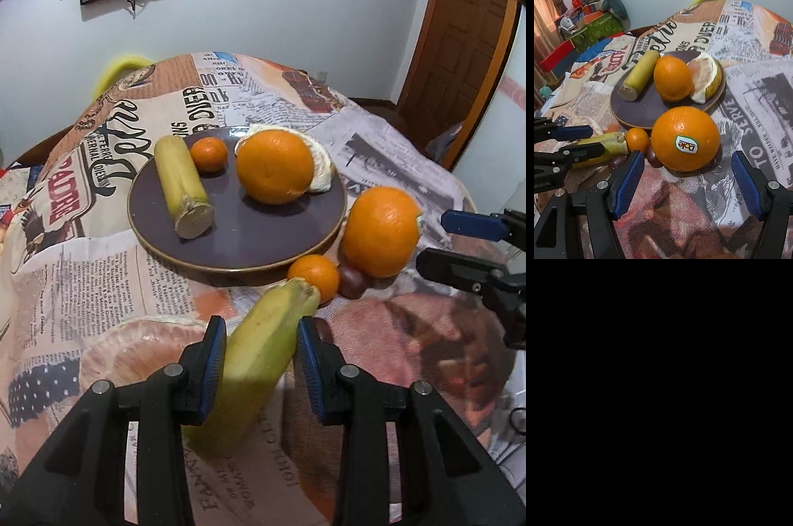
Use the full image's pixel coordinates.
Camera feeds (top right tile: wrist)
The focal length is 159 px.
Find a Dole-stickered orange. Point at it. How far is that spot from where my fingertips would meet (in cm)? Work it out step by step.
Where the fingertips would meet: pixel (688, 158), depth ≈ 12.9 cm
Dole-stickered orange: pixel (685, 139), depth ≈ 12.7 cm
Ahead = object depth − fingertip depth = 12.7 − 12.9 = -0.2 cm
Right of the fingertips ≈ -0.2 cm
Down from the fingertips ≈ -1.7 cm
Straight-line distance = √(ahead² + right² + down²) = √((-0.2)² + (-0.2)² + (-1.7)²) = 1.7 cm
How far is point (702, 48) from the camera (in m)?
0.36
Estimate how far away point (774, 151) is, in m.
0.16
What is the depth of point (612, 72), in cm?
31.6
